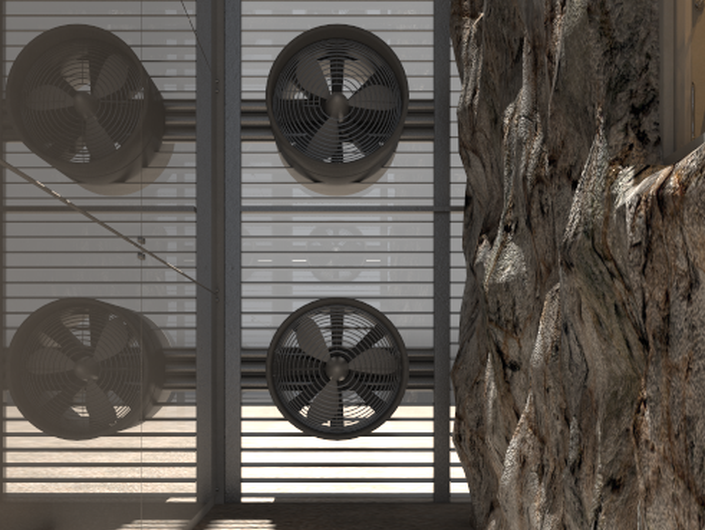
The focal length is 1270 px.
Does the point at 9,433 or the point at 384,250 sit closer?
the point at 9,433

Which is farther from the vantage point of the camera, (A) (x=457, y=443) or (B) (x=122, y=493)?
(A) (x=457, y=443)

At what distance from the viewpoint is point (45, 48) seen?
6.37 metres

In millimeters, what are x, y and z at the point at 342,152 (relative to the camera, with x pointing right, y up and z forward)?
(-123, 1336, 15481)

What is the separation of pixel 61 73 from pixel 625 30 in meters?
2.87

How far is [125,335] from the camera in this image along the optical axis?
865cm

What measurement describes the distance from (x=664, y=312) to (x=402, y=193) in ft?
35.4

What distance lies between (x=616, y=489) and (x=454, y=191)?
9680mm

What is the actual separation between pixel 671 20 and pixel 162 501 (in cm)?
613

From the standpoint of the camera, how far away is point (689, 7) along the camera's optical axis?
592cm

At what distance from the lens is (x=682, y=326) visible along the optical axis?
16.2 feet

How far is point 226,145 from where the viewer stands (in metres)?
15.7

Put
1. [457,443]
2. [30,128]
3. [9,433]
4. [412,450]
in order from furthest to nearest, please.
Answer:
[412,450] > [457,443] > [30,128] > [9,433]

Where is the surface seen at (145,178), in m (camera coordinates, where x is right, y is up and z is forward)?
(-1.56, 0.64, 9.67)

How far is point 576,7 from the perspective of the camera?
294 inches

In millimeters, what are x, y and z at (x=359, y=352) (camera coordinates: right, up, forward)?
(86, -1056, 15291)

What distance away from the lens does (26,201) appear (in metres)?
5.92

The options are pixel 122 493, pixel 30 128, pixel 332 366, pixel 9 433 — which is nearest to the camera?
pixel 9 433

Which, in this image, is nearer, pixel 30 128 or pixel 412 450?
pixel 30 128

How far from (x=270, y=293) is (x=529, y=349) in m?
6.57

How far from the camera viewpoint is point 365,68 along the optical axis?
48.5 ft

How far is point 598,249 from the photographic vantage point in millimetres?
6245

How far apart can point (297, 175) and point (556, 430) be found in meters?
8.03
